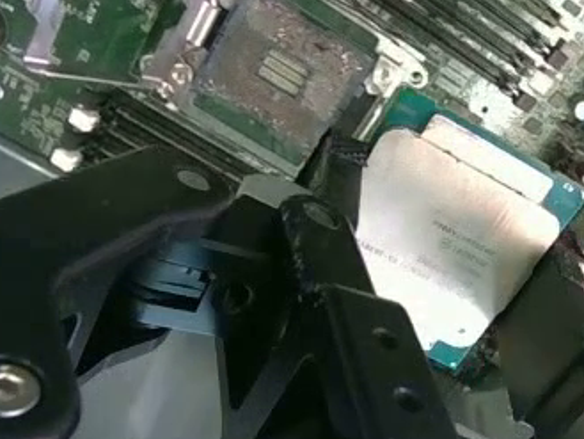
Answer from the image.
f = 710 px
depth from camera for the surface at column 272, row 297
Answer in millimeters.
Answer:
113 millimeters
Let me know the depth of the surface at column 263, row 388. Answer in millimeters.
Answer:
102 millimeters
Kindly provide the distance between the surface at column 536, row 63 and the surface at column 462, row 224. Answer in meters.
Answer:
0.157 meters
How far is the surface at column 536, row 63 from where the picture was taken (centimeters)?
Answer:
27.5 centimeters
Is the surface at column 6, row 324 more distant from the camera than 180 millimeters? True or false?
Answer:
false
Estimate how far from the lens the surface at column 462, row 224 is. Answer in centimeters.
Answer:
14.5 centimeters
